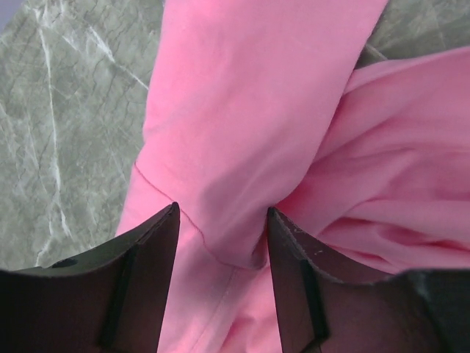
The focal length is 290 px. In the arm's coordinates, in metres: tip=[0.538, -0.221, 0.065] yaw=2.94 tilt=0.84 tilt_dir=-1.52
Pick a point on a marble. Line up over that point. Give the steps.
Marble: pixel (77, 58)
Spot straight below the gripper: (227, 209)
Offset right in the image ≈ -0.128 m
Offset up in the image ≈ 0.101 m
Image right, in the arm's axes = (cos(yaw), sin(yaw)) = (cos(2.94), sin(2.94)) = (-0.980, 0.200)
Image up, in the arm's axes = (-sin(yaw), cos(yaw)) = (-0.200, -0.980)
Move = offset right × image right + offset up × image up = -0.128 × (-0.980, 0.200) + 0.101 × (-0.200, -0.980) = (0.105, -0.125) m
New position = tip + move = (0.538, -0.221) + (0.105, -0.125) = (0.643, -0.346) m
Distance to move = √(0.105² + (-0.125)²) = 0.163 m
Lined up before the move (within 0.02 m)? 0.163 ≥ 0.02, so no
